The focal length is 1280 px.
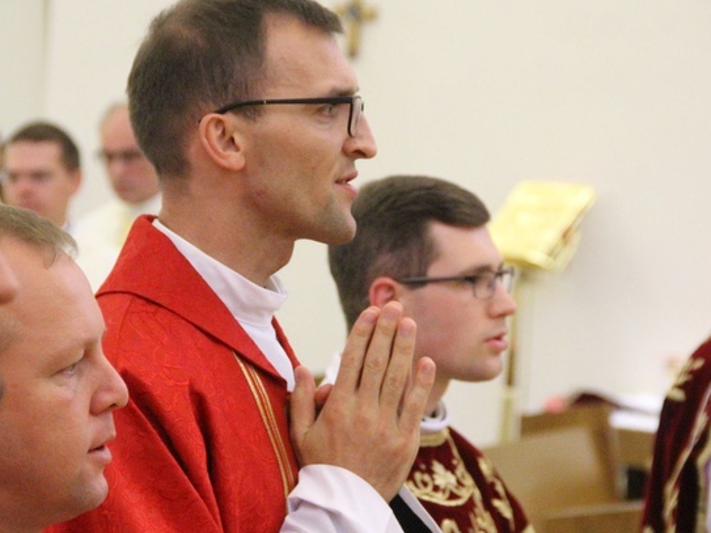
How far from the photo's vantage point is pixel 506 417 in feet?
26.7

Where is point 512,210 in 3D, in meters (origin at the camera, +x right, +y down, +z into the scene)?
(1.00, -0.36, 8.19)

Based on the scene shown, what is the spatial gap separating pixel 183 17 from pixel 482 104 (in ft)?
20.4

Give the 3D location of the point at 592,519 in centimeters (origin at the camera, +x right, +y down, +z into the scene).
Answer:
(74, 79, 401)

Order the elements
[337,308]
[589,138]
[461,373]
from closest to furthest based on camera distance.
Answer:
[461,373] < [337,308] < [589,138]

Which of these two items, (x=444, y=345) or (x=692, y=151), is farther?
(x=692, y=151)

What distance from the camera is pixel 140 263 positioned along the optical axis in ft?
7.81

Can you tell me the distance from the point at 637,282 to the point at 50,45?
4523mm

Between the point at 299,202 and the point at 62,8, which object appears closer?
the point at 299,202

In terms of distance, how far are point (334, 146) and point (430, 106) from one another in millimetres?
6289

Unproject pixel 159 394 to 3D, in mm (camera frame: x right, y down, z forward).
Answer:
(-332, 217, 2161)

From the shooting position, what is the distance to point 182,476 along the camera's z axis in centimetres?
209

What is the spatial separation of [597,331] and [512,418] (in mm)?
798

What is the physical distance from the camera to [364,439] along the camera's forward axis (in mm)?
2282

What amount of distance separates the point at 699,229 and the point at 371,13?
8.59ft

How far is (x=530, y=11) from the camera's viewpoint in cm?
844

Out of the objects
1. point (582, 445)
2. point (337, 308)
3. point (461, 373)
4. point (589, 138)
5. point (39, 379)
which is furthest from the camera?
point (589, 138)

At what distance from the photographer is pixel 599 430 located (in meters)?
5.35

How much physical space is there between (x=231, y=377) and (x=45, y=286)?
1.69 feet

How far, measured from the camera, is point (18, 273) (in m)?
1.88

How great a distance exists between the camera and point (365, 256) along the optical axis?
3.27m

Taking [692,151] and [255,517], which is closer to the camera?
[255,517]

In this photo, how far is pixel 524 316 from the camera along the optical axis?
27.4 feet
